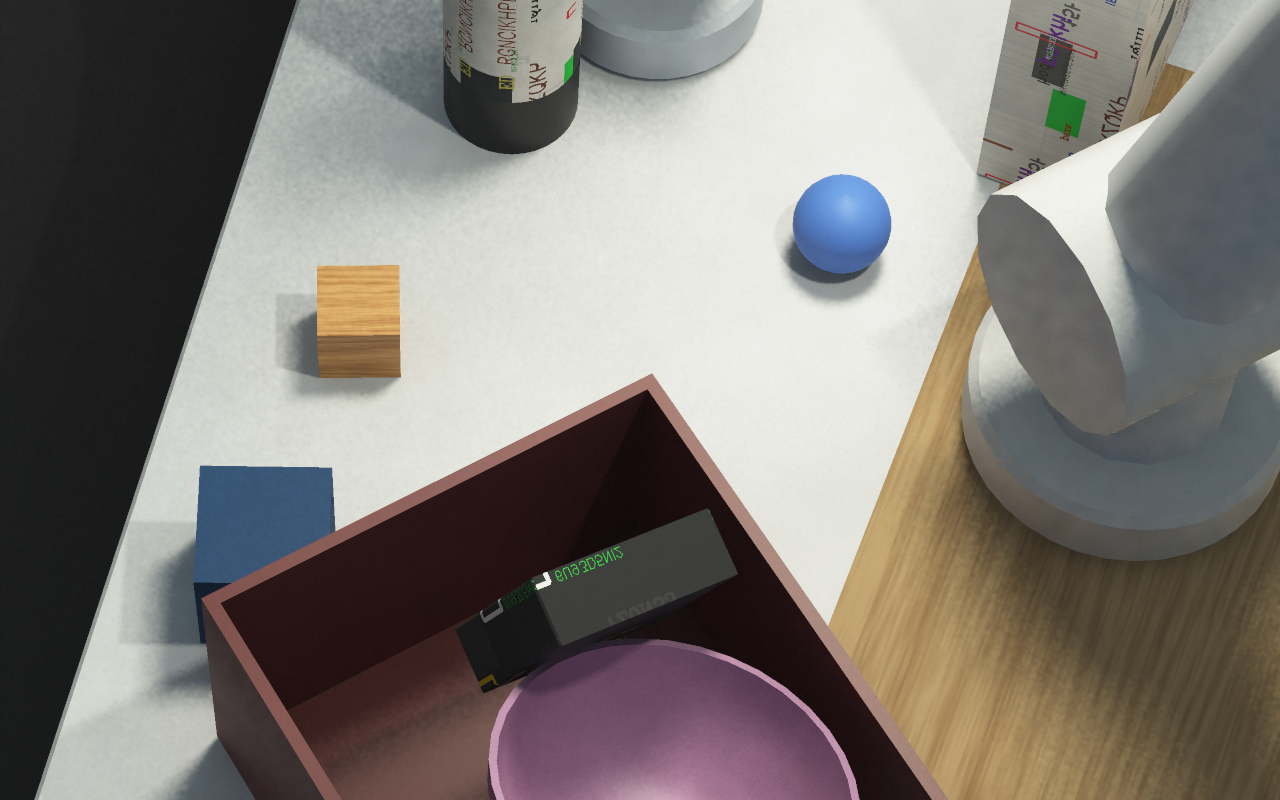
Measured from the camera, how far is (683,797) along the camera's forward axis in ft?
5.07

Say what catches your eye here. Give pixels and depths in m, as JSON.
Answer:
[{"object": "box", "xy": [596, 599], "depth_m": 1.487}]

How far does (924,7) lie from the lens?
1831 mm

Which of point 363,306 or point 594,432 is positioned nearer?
point 594,432

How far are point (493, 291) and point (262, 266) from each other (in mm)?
101

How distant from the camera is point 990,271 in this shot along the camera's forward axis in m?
1.63

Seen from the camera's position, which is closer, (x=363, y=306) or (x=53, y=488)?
(x=363, y=306)

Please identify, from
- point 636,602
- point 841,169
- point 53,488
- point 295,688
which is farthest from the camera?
point 53,488

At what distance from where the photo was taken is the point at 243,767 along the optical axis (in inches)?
63.34

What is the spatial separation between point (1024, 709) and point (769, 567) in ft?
0.54

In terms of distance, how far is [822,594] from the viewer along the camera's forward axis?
1.68m

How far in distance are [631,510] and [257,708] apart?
0.689ft

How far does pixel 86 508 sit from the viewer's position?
7.371ft

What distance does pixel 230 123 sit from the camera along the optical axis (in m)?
2.43

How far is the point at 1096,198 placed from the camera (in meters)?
1.56

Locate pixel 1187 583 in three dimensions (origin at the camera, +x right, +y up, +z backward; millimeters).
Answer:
(229, -77, -1684)

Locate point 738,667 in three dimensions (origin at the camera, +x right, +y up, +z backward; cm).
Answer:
(3.7, -10.2, -153.2)

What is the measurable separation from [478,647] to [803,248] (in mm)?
292
